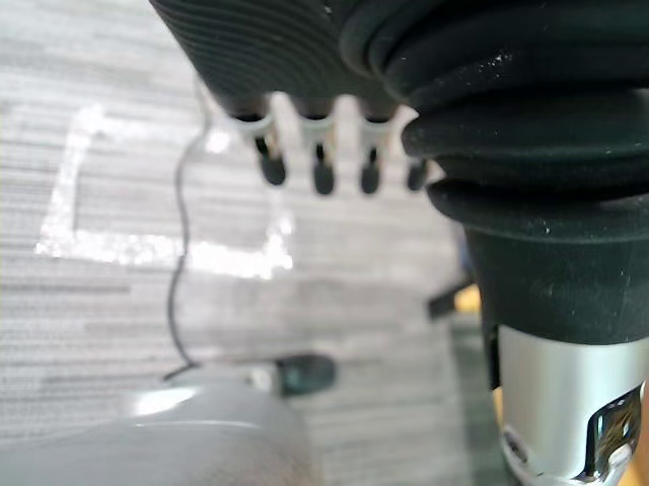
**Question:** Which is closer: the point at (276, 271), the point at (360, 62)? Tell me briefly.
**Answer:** Should be the point at (360, 62).

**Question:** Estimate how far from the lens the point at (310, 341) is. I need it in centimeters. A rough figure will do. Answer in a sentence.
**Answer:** It's 53 centimetres away.

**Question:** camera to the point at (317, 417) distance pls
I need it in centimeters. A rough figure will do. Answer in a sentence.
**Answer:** I'd say 48 centimetres.

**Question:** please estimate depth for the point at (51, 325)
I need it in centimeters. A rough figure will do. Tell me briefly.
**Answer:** Maybe 44 centimetres.

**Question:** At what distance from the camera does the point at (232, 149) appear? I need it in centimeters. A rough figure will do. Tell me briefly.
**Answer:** 62 centimetres, roughly.

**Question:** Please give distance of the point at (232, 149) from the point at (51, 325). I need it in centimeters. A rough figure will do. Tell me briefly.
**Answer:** Estimated: 42 centimetres.

